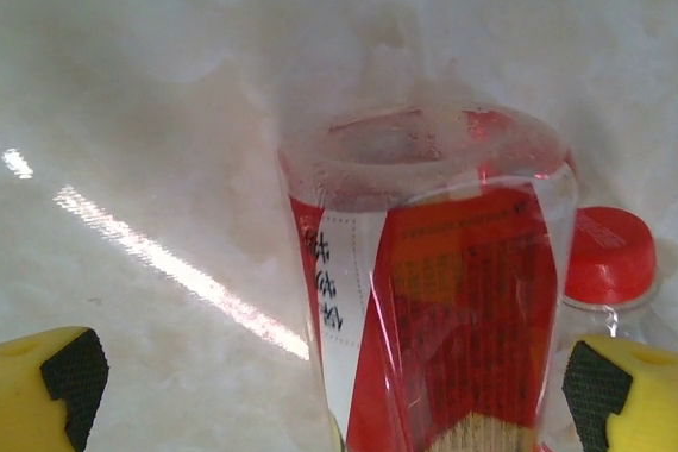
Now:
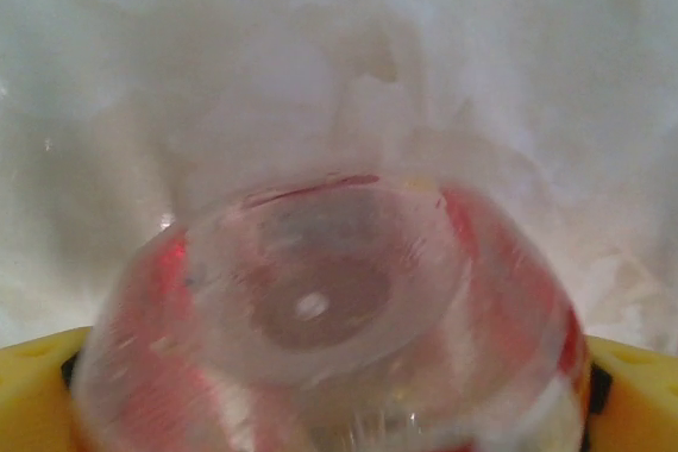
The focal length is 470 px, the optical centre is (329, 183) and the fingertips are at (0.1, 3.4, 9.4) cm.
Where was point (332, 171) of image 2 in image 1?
[372, 110]
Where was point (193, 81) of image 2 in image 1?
[267, 52]
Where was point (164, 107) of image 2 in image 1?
[248, 71]
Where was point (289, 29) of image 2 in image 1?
[330, 14]
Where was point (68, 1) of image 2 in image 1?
[187, 0]
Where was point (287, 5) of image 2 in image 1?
out of view
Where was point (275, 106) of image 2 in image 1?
[322, 68]
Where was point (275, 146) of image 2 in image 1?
[323, 97]
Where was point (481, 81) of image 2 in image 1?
[460, 44]
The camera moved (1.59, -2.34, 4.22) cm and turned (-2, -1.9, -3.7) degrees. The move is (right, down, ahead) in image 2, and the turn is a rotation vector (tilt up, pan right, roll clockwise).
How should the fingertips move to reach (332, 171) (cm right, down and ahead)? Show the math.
Same point in image 1: (372, 110)
Lens distortion: small
Without the rotation = (372, 110) rotated by (2, 1.9, 3.7) degrees = (393, 96)
Shift in y = 96 - 171 = -75 px
Pixels from centre = 96 - 183 = -87 px
Depth = (focal length · move down - pixels from centre · move ahead) / shift = (470 · (-2.34) - (-87) · 4.22) / (-75) = (-1099.8 - (-367.14)) / (-75) = -732.66 / (-75) = 9.8 cm
Right of the camera = (x - centre x) · depth / focal length = (332 - 329) · 9.8 / 470 = 0.1 cm
Down from the camera = (y - centre y) · depth / focal length = (171 - 183) · 9.8 / 470 = -0.3 cm
Offset = (right, down, depth) - fingertips = (0.1, -0.3, 9.8) - (0.1, 3.4, 9.4) = (0.0, -3.7, 0.4) cm
Between the fingers? no
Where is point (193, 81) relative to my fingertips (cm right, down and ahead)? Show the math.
Same point in image 1: (267, 52)
Lens distortion: small
Without the rotation = (267, 52) rotated by (2, 1.9, 3.7) degrees = (291, 31)
Shift in x = 291 - 193 = 98 px
Pixels from centre = 291 - 329 = -38 px
Depth = (focal length · move right - pixels from centre · move ahead) / shift = (470 · 1.59 - (-38) · 4.22) / 98 = (747.3 - (-160.36)) / 98 = 907.66 / 98 = 9.3 cm
Right of the camera = (x - centre x) · depth / focal length = (193 - 329) · 9.3 / 470 = -2.7 cm
Down from the camera = (y - centre y) · depth / focal length = (81 - 183) · 9.3 / 470 = -2.0 cm
Offset = (right, down, depth) - fingertips = (-2.7, -2.0, 9.3) - (0.1, 3.4, 9.4) = (-2.8, -5.4, -0.1) cm
Between the fingers? no
